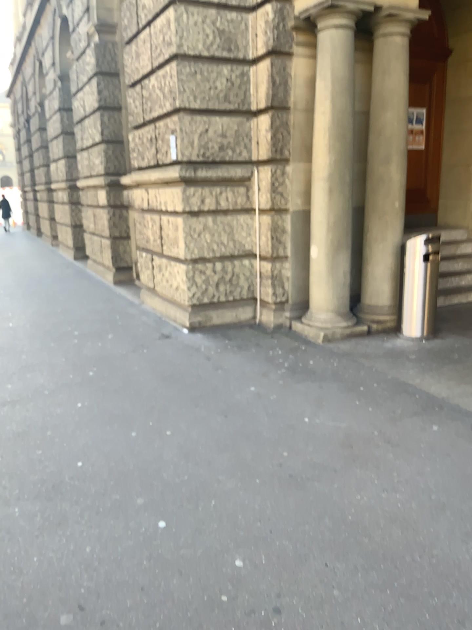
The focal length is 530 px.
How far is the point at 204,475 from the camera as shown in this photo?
2922 mm

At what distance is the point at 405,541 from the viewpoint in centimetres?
235

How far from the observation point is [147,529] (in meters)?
2.46

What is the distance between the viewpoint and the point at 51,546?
235 centimetres

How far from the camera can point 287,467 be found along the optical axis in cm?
299

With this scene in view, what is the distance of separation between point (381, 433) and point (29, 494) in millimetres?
2110

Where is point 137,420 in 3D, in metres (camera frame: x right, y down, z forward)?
(-0.67, 0.77, 3.62)

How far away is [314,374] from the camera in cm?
446

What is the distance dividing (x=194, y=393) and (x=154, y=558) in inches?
73.5

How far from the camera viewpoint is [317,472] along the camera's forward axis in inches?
115

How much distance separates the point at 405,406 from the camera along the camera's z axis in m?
3.76

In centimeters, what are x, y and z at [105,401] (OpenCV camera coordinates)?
(-97, 70, 396)

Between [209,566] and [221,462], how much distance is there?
86 cm

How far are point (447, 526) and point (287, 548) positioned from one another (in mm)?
764

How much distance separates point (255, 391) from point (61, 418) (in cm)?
145

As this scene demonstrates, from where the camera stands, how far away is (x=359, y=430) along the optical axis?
11.2 feet

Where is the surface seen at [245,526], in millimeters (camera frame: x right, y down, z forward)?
(51, 1022, 2467)
